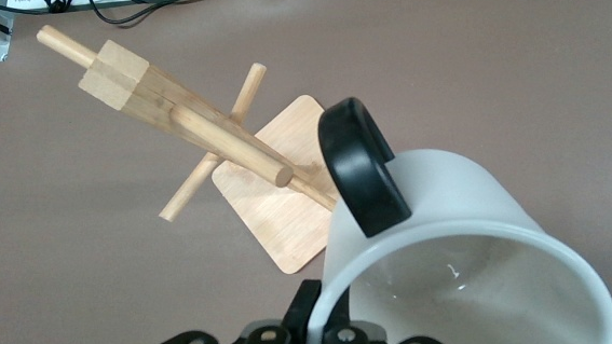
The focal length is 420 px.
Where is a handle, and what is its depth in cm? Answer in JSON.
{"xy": [355, 148], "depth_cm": 11.0}
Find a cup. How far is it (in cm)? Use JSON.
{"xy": [438, 258], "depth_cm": 20.1}
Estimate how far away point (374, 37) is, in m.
0.526
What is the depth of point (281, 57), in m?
0.535
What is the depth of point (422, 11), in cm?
52.4
